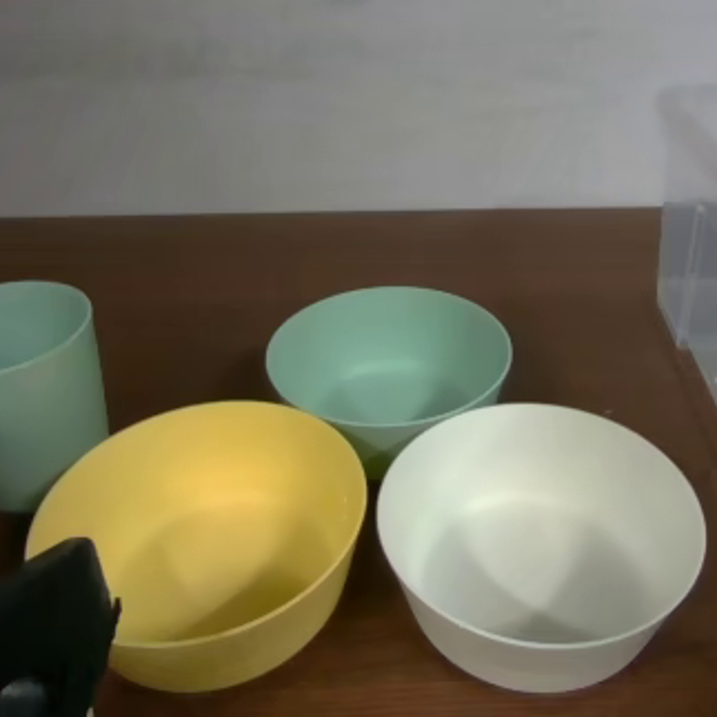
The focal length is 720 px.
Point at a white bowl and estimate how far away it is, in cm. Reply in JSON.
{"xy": [540, 520], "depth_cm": 31.8}
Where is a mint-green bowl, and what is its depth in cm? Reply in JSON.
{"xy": [394, 354], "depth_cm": 41.6}
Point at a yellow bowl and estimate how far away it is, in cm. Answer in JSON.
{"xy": [216, 496], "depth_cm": 32.2}
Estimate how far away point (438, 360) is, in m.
0.411
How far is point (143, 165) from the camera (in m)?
0.590
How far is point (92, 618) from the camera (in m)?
0.091
